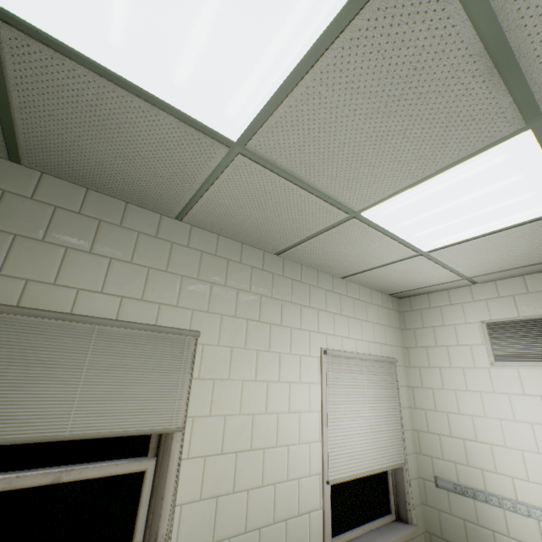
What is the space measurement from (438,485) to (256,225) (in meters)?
3.51

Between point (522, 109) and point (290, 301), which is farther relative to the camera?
point (290, 301)

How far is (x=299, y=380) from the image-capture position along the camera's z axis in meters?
2.55

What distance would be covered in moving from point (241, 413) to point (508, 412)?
8.96 feet

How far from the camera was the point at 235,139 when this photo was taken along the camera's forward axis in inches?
55.4

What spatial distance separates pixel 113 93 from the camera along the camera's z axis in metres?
1.21

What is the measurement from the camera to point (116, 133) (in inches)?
55.5

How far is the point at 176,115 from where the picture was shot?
131 centimetres

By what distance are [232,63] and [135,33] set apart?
35 cm

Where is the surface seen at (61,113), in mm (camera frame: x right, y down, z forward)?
(-1019, -764, 1317)

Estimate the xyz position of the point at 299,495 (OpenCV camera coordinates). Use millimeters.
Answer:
(235, 1862, 2244)

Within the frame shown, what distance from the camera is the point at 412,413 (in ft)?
11.4

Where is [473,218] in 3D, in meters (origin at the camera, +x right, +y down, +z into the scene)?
(1.48, -0.38, 1.97)

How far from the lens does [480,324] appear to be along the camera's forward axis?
10.2 feet

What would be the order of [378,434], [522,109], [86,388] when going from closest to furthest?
[522,109] → [86,388] → [378,434]

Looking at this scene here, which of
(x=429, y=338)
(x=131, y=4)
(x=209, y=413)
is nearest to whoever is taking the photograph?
(x=131, y=4)

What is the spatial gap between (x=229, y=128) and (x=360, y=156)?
71 centimetres

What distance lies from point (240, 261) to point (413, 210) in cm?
146

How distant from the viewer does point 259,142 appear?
1.42m

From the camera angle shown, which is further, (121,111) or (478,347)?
(478,347)

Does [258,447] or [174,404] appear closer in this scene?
[174,404]

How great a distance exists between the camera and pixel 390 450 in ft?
9.82

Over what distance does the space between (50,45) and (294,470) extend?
9.90 feet
